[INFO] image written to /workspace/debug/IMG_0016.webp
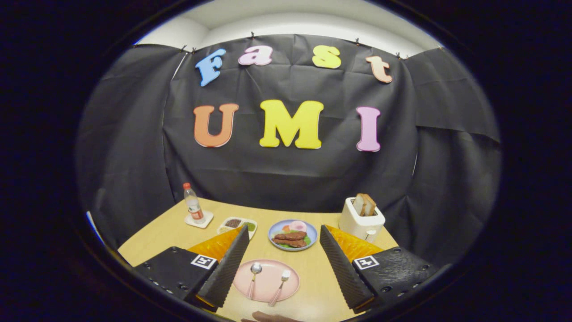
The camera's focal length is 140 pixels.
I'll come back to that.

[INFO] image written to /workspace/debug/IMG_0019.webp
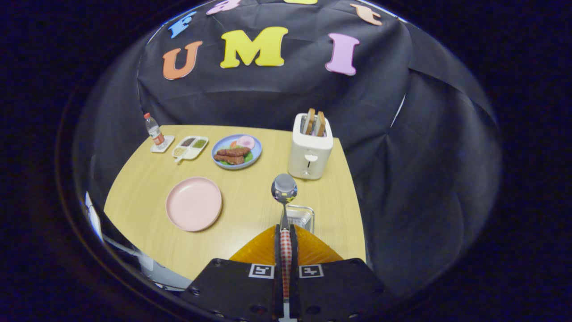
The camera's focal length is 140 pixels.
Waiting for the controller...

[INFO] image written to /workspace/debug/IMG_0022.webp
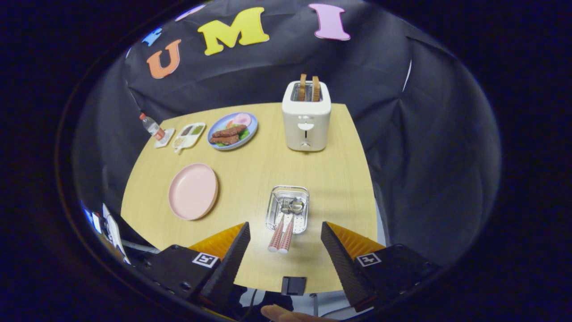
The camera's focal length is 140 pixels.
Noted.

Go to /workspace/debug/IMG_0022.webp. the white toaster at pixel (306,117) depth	32.5cm
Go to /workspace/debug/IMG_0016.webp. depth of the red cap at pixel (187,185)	46.8cm
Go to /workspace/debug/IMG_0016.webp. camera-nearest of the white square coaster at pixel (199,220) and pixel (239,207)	the white square coaster at pixel (199,220)
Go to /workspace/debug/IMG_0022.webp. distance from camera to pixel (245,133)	51.0cm
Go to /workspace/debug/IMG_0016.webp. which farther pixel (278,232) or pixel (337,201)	pixel (337,201)
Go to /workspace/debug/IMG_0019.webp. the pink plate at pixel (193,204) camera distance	36.8cm
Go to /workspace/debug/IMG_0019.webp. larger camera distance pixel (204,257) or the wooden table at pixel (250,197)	the wooden table at pixel (250,197)
